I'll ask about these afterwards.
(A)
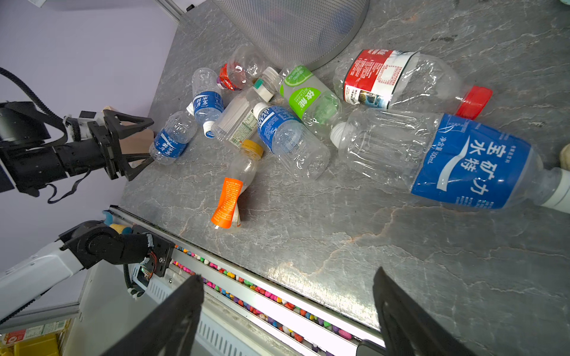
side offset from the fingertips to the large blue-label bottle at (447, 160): Right by 0.160 meters
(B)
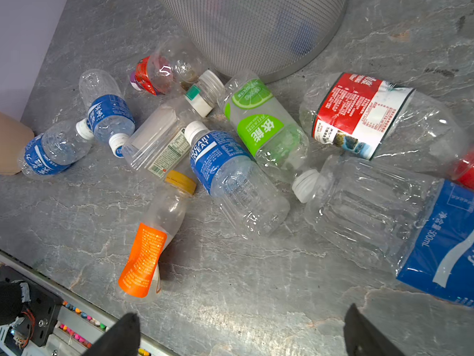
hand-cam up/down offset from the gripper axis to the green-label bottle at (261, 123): Up by 0.030 meters
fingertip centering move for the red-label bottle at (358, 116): Right by 0.112 meters; up by 0.043 meters
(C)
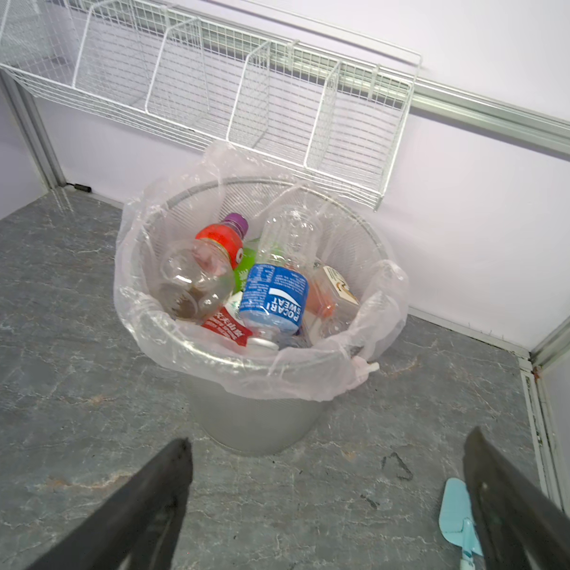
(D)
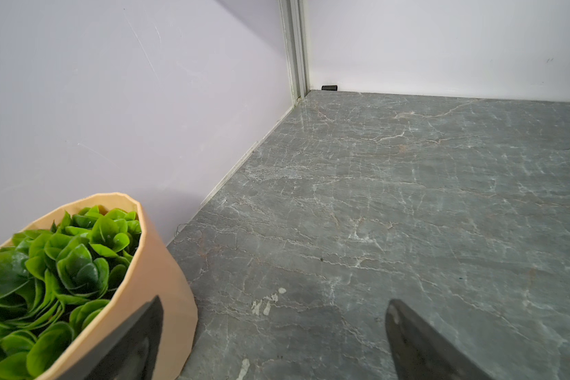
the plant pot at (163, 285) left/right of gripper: Left
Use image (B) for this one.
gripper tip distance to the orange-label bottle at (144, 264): 0.216 meters
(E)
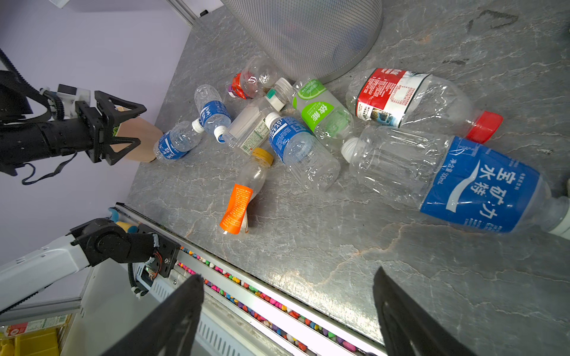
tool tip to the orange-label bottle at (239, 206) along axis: 0.209 meters
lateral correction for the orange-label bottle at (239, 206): Left by 0.077 meters
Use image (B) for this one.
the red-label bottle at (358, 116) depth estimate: 0.225 meters
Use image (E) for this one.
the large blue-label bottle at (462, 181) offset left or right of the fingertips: Right by 0.179 meters
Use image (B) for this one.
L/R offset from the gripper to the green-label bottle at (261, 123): Right by 0.024 meters
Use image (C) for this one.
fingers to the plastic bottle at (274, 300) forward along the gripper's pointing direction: 0.200 meters
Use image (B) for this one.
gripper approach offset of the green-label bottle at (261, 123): 0.199 meters
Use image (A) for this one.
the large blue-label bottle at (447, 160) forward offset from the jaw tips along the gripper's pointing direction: 0.118 meters
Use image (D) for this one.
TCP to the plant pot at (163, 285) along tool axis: 0.057 meters
